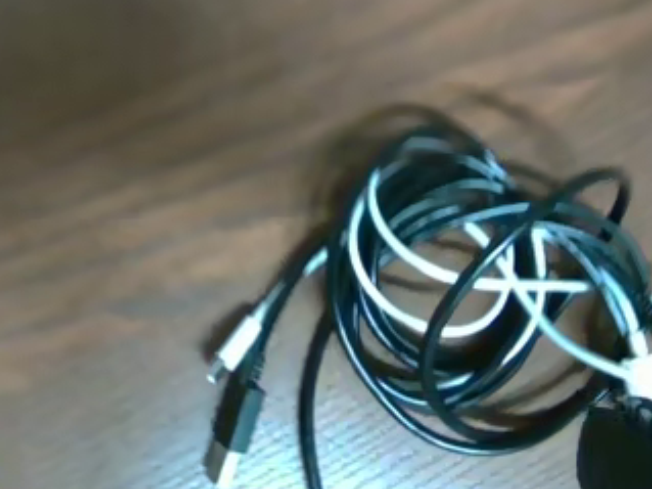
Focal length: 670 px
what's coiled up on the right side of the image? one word Cables
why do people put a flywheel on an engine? It stores rotational energy to smooth out the speed between power strokes.
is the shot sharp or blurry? It's fairly blurry, with soft edges throughout.
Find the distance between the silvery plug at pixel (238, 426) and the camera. 214 millimeters
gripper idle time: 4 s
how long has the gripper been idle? 4 seconds
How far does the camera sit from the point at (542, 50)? 255 millimeters
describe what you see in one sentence A tangle of black and white cables with a couple of connector ends lies on a brown wood-grain surface.
